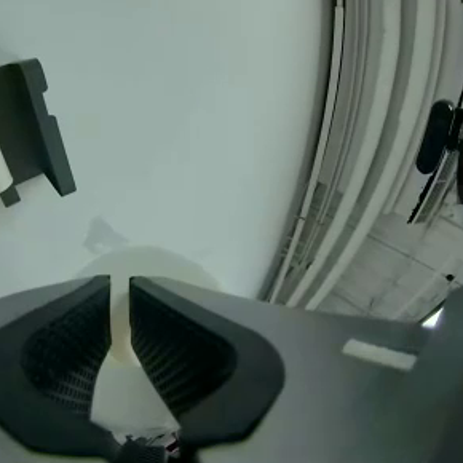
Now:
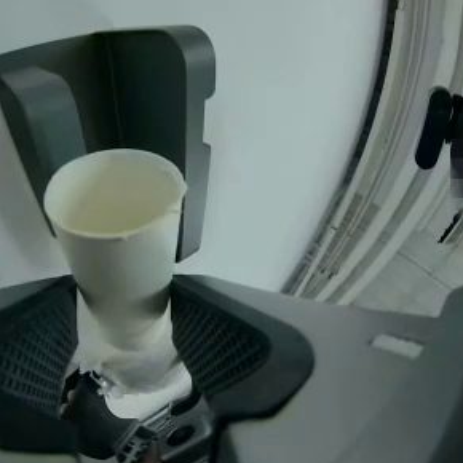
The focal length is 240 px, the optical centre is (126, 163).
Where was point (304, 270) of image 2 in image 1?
[281, 262]
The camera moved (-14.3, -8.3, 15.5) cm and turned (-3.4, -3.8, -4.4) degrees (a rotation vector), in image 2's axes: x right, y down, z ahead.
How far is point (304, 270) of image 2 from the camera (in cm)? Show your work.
Match in image 1: (281, 262)
Lens distortion: too large to triangulate
Depth: about 184.5 cm
